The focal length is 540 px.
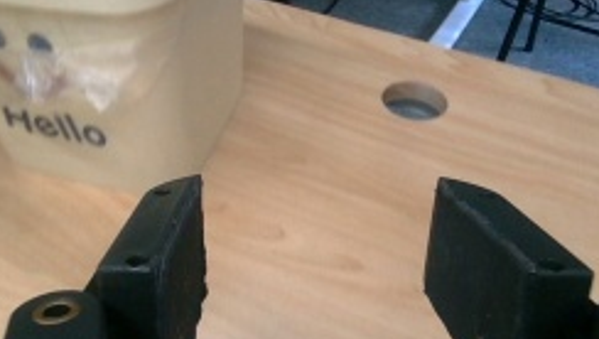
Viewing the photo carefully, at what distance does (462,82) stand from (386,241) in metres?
0.181

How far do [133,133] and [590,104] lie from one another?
33.9cm

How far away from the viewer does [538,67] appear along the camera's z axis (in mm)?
1574

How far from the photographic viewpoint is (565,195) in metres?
0.349

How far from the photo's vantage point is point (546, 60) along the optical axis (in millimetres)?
1598

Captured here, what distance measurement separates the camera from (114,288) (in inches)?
2.71

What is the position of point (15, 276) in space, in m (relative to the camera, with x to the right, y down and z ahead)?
(-0.160, 0.060, 0.287)

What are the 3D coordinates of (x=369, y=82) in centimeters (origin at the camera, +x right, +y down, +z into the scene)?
(5.5, -6.9, 43.3)

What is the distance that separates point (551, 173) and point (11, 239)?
1.133 ft

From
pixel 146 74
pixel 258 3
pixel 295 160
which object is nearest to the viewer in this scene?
pixel 146 74

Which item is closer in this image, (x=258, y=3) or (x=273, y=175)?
(x=273, y=175)

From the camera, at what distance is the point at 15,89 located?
0.952 feet

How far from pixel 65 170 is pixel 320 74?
21.1 cm

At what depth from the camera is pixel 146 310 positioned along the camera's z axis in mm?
70

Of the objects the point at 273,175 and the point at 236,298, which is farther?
the point at 273,175

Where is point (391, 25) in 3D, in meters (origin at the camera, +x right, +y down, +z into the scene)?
(0.287, -0.453, 1.735)

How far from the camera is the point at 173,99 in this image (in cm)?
28.9

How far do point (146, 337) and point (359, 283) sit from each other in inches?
9.17

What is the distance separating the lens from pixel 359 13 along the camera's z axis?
70.21 inches

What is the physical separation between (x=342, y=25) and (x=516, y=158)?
20.7cm

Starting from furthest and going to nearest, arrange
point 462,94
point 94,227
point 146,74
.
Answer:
point 462,94 → point 94,227 → point 146,74

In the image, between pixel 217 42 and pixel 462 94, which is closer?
pixel 217 42

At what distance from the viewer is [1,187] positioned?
1.103 ft
